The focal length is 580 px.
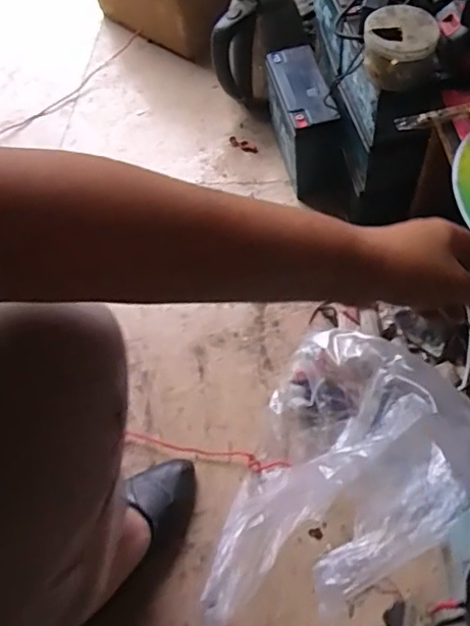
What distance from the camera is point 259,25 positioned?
0.88m

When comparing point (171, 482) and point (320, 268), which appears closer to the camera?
point (320, 268)

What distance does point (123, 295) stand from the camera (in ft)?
1.18

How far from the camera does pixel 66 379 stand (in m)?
0.38

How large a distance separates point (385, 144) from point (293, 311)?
10.88 inches

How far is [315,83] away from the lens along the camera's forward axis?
0.82 metres

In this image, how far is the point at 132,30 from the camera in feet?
3.76

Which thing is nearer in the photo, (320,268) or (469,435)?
(320,268)

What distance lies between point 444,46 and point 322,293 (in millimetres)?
418

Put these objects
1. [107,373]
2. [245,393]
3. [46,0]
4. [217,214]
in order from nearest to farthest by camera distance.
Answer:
[217,214] < [107,373] < [245,393] < [46,0]

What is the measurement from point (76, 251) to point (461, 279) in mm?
235

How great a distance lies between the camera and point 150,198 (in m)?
0.31

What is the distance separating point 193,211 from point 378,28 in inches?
16.63

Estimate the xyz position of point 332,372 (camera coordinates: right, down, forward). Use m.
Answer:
(0.129, 0.069, 0.761)

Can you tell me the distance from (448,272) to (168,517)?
1.629ft

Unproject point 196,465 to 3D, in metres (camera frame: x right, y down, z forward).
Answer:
(-0.038, 0.173, 0.785)

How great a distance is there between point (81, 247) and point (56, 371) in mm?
89

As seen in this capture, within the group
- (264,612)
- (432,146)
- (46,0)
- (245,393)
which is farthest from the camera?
(46,0)

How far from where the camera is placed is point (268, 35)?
2.957 ft

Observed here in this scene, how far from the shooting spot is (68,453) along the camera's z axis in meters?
0.40

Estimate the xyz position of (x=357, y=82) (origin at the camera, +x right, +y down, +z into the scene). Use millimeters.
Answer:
(163, -310, 715)

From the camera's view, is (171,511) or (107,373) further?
(171,511)

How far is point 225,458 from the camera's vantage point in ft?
2.55
